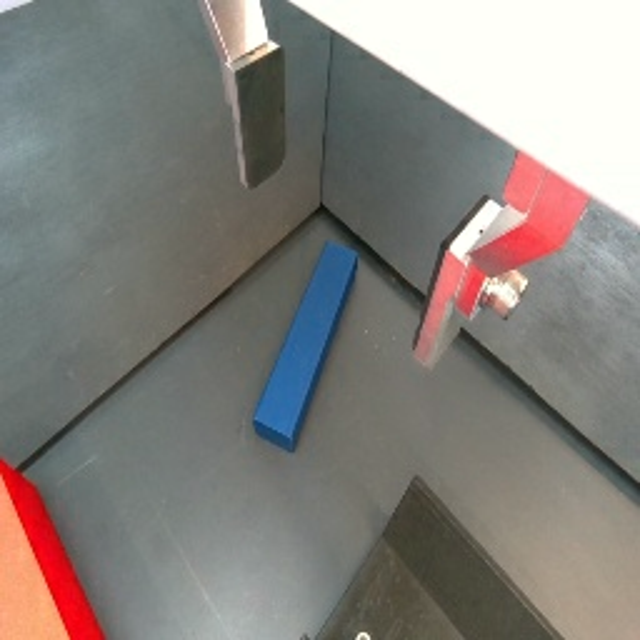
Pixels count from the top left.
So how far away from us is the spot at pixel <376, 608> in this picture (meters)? The camera is 0.242 meters from the spot at pixel <376, 608>.
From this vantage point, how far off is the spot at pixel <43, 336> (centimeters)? Depth: 28.7 centimeters.
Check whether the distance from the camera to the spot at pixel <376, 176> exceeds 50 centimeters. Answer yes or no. no
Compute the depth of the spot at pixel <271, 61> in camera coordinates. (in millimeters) Maybe 125 millimeters.
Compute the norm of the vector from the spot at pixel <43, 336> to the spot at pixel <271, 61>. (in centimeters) ~25.6 centimeters
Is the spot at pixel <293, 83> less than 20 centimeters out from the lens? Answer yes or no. no
